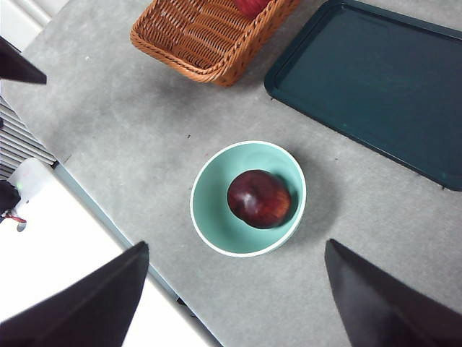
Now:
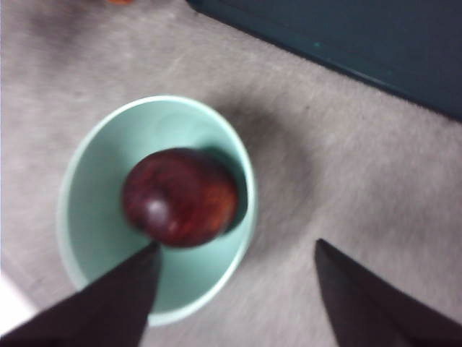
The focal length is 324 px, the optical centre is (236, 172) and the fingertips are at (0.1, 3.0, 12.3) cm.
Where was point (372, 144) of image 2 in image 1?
[373, 183]
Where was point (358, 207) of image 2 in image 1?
[362, 217]
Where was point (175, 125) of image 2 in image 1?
[257, 159]
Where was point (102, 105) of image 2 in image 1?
[203, 144]
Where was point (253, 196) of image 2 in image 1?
[302, 201]
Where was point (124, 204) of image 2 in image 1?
[229, 196]
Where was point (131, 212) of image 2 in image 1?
[234, 199]
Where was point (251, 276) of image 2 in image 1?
[293, 253]
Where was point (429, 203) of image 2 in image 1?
[404, 218]
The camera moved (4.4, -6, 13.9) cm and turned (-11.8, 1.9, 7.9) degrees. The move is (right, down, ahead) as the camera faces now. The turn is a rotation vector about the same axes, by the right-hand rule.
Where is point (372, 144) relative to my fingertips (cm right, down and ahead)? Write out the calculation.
Match in image 1: (373, 183)
Lens distortion: small
Without the rotation = (373, 183) rotated by (11.8, -1.9, -7.9) degrees = (359, 98)
Shift in y = 98 - 144 = -46 px
Pixels from centre = 98 - 172 = -74 px
Depth = (focal length * move down - pixels from centre * move ahead) / shift = (324 * (-6) - (-74) * 13.9) / (-46) = (-1944 - (-1028.6)) / (-46) = -915.4 / (-46) = 19.9 cm
Right of the camera = (x - centre x) * depth / focal length = (372 - 236) * 19.9 / 324 = 8.4 cm
Down from the camera = (y - centre y) * depth / focal length = (144 - 172) * 19.9 / 324 = -1.7 cm
Offset = (right, down, depth) - fingertips = (8.4, -1.7, 19.9) - (0.1, 3.0, 12.3) = (8.3, -4.7, 7.6) cm
Would closing now pinch that exact spot? no
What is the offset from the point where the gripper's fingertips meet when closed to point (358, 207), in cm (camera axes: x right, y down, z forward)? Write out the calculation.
Match in image 1: (362, 217)
Lens distortion: small
Without the rotation = (362, 217) rotated by (11.8, -1.9, -7.9) degrees = (350, 133)
Shift in y = 133 - 207 = -74 px
Pixels from centre = 133 - 172 = -39 px
Depth = (focal length * move down - pixels from centre * move ahead) / shift = (324 * (-6) - (-39) * 13.9) / (-74) = (-1944 - (-542.1)) / (-74) = -1401.9 / (-74) = 18.9 cm
Right of the camera = (x - centre x) * depth / focal length = (358 - 236) * 18.9 / 324 = 7.1 cm
Down from the camera = (y - centre y) * depth / focal length = (207 - 172) * 18.9 / 324 = 2.0 cm
Offset = (right, down, depth) - fingertips = (7.1, 2.0, 18.9) - (0.1, 3.0, 12.3) = (7.0, -1.0, 6.6) cm
Would closing now pinch that exact spot? no
